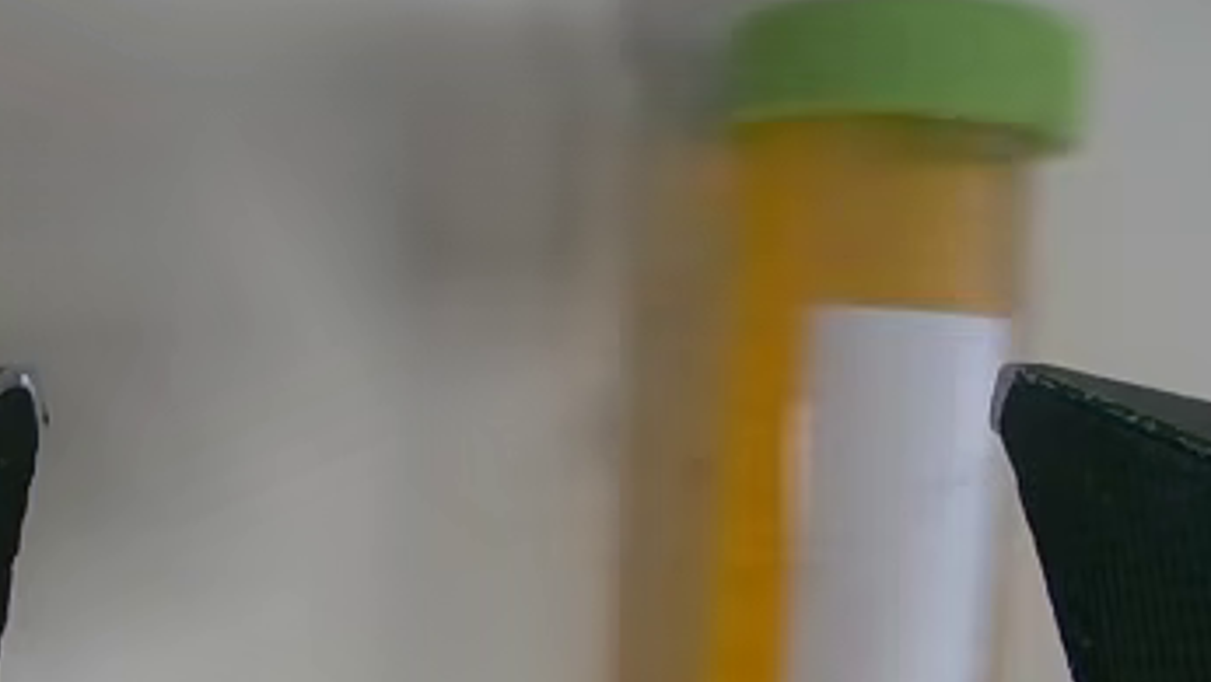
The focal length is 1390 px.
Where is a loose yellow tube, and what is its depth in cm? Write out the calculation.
Position in the image: (841, 571)
Edges: (713, 550), (992, 569)
Size in pixels = √((992 − 713)² + (569 − 550)²) = 280 px
Actual size ≈ 2.6 cm
Distance = focal length × actual size / size in pixels = 1390 × 2.6 / 280 = 12.9 cm
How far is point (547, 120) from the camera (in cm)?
14.7
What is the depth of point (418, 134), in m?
0.144
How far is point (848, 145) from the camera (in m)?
0.133
